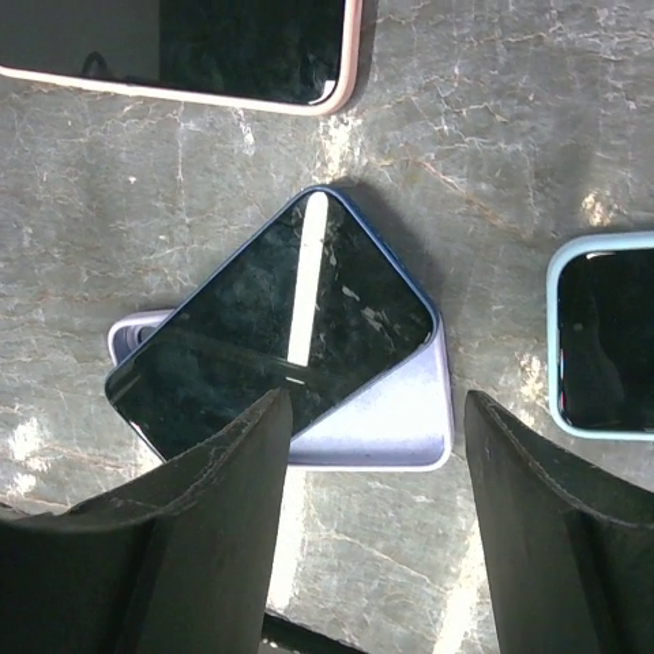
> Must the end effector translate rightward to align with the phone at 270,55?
No.
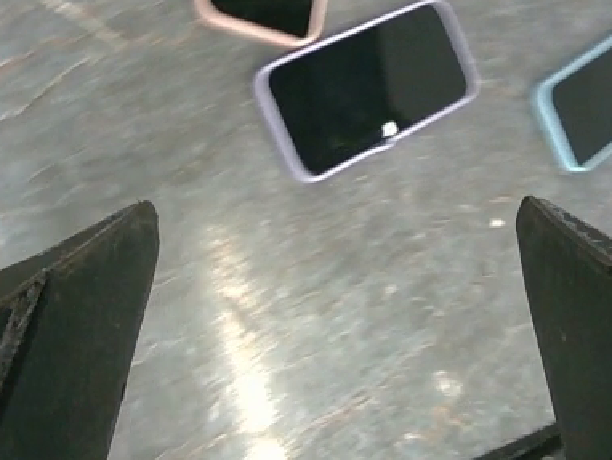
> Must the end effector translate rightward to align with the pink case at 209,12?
No.
